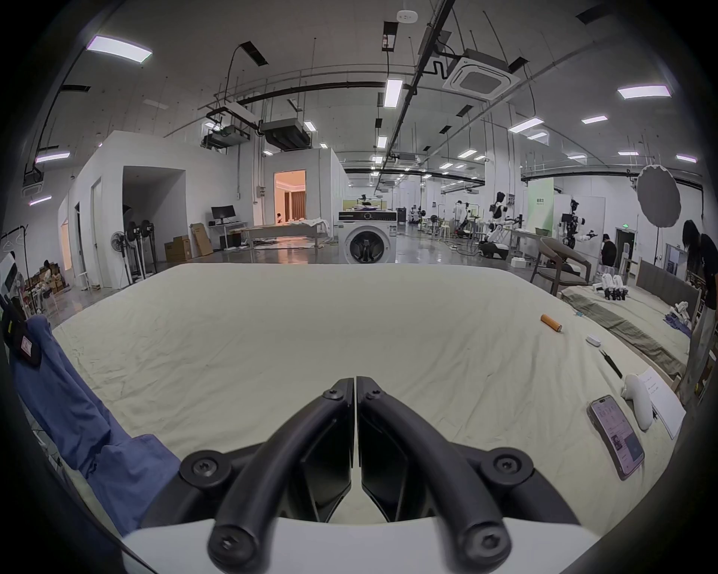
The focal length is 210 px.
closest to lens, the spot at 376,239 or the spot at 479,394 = spot at 479,394
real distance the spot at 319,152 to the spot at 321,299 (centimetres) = 716.1
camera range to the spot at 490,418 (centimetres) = 22.1
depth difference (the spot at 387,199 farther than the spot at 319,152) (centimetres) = 150.0
